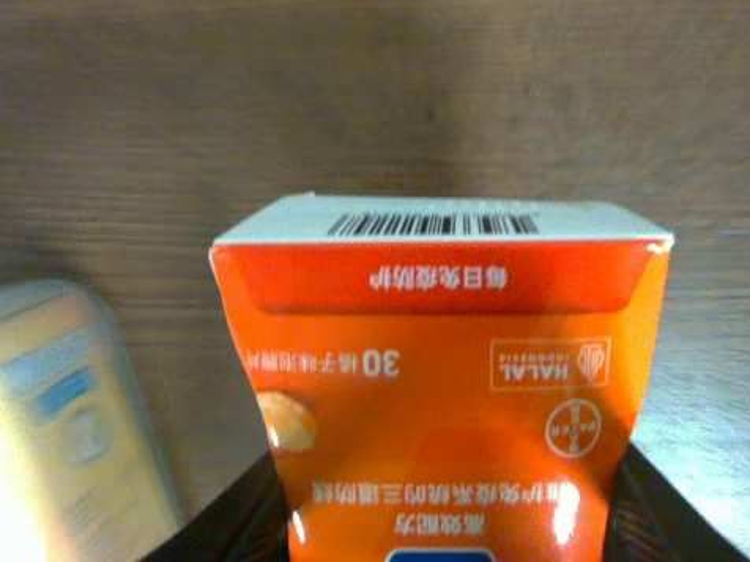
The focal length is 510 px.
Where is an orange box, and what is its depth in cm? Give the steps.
Position in the image: (445, 320)
Edge pixels: (250, 376), (645, 384)
Apparent size = √((645 − 250)² + (384 − 376)²) = 395 px
True size ≈ 6.0 cm
Depth = focal length × true size / apparent size = 510 × 6.0 / 395 = 7.7 cm
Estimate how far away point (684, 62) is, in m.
0.144
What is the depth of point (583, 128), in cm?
15.0
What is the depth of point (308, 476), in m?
0.079
